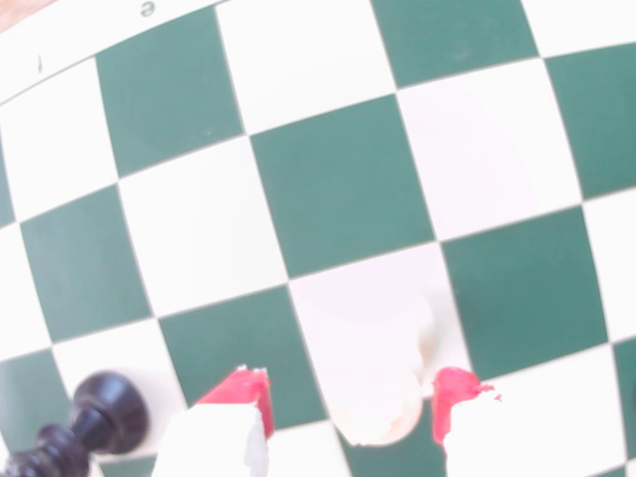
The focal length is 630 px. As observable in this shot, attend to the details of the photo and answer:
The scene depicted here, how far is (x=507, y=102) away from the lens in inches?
5.56

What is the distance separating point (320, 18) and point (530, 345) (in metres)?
0.096

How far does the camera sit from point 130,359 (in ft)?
0.522

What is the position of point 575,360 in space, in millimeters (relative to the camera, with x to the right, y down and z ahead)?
(65, 31, 145)

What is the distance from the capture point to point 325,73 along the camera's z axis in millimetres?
146

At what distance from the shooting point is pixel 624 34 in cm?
13.5

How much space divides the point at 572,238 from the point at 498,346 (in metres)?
0.032

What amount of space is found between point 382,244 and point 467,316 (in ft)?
0.088

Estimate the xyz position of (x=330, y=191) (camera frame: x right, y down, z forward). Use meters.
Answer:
(0.003, -0.011, 0.148)

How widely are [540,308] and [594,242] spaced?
0.022 meters

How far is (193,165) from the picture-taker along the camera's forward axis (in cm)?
15.2

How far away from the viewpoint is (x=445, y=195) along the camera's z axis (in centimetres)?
14.5

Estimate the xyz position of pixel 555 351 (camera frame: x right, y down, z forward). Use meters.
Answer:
(0.059, 0.028, 0.145)

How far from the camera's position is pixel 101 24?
0.152 meters

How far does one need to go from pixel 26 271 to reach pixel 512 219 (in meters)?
0.133

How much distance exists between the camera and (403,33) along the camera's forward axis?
0.143 metres

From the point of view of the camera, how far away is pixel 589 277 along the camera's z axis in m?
0.142
